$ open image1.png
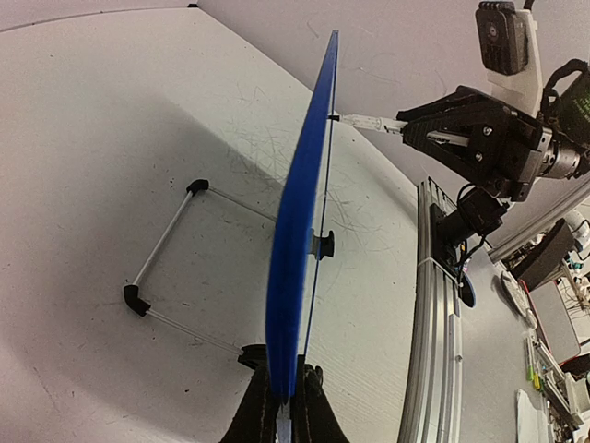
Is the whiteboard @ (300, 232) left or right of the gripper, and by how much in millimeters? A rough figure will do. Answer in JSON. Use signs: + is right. {"right_mm": 2}
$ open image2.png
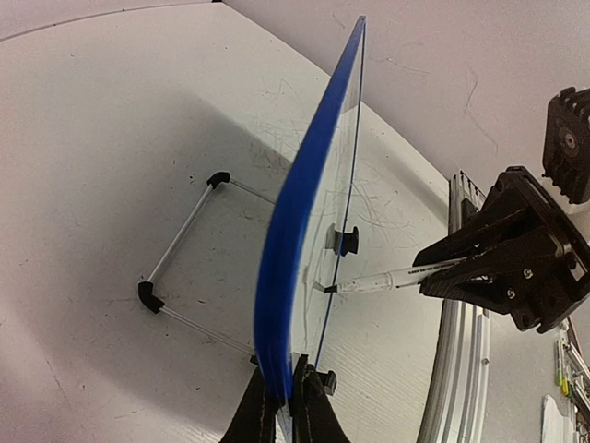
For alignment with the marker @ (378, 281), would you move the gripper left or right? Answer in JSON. {"value": "right"}
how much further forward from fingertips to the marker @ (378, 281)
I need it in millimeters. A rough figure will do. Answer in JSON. {"value_mm": 61}
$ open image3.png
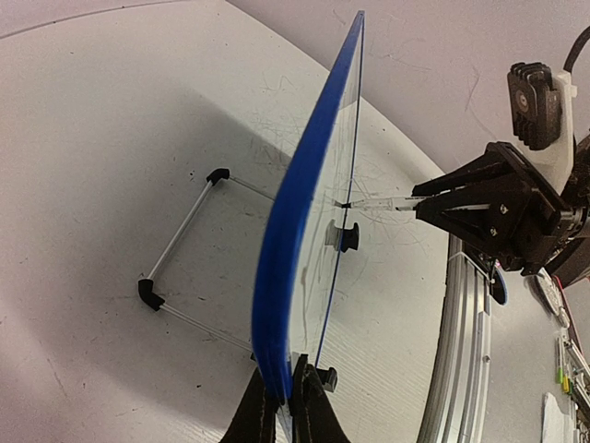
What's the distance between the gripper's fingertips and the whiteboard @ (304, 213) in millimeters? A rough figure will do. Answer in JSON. {"value_mm": 66}
